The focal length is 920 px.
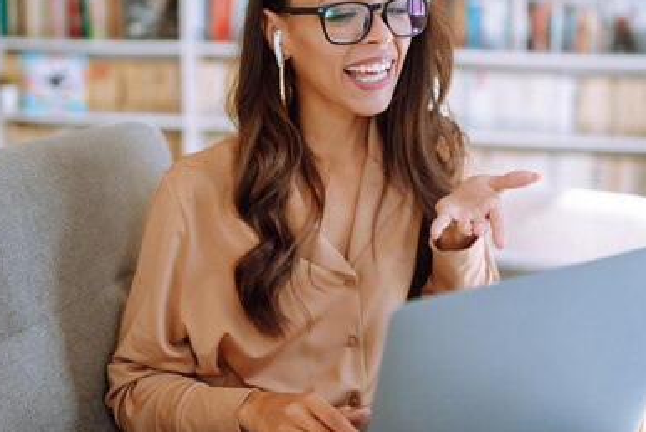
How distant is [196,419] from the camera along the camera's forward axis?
119cm

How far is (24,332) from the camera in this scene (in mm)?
1173

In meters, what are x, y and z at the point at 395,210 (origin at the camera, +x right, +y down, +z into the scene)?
(0.11, -0.01, 1.40)

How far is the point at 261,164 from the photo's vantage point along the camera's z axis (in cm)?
134

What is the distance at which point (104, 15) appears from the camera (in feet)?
14.6

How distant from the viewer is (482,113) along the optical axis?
405 cm

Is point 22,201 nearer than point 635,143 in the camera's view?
Yes

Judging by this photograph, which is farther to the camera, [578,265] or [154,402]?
[154,402]

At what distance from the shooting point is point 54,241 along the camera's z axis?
48.8 inches

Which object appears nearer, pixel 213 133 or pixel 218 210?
pixel 218 210

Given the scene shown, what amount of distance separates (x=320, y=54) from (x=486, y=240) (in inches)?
14.9

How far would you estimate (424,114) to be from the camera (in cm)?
147

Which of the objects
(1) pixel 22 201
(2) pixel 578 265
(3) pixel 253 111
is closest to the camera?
(2) pixel 578 265

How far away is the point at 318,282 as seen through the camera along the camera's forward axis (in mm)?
1311

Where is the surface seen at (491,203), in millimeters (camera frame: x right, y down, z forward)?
(222, -17, 1214)

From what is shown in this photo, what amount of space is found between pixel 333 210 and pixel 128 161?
34cm

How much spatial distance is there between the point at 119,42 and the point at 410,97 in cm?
319

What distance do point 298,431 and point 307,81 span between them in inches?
22.2

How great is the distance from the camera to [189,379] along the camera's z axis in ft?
4.18

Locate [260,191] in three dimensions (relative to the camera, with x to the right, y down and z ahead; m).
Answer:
(-0.09, -0.03, 1.31)

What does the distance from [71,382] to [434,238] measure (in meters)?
0.52

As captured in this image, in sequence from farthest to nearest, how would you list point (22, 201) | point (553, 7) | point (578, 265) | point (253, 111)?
1. point (553, 7)
2. point (253, 111)
3. point (22, 201)
4. point (578, 265)

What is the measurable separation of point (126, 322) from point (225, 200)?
219mm
